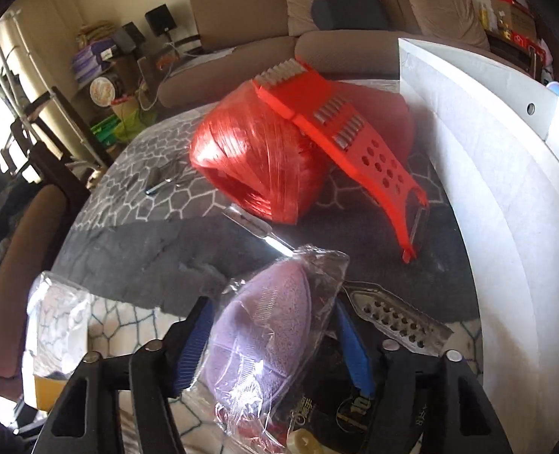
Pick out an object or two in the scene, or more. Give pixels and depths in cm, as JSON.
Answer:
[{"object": "bagged purple sponge", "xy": [262, 335], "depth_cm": 10.2}]

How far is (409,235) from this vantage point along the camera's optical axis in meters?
0.147

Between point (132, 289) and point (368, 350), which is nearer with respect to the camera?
point (368, 350)

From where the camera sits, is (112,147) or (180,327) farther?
(112,147)

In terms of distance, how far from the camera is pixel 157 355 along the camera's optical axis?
6.4 cm

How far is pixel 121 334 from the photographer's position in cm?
14.8

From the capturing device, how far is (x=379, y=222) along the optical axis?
161 millimetres

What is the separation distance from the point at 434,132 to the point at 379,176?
3.64 inches

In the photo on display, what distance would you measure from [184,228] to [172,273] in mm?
46

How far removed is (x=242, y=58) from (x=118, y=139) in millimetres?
825

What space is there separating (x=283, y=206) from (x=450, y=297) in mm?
124

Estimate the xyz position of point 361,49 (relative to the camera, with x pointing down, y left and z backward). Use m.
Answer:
(-0.629, -0.292, -0.602)

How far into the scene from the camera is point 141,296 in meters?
0.168

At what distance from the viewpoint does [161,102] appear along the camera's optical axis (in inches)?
32.29

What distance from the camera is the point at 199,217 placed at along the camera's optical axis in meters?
0.207

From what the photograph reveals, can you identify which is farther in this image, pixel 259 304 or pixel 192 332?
pixel 259 304

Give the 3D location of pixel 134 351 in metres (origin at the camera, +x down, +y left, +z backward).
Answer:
(0.097, 0.115, -0.137)

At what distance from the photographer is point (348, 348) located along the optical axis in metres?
0.084
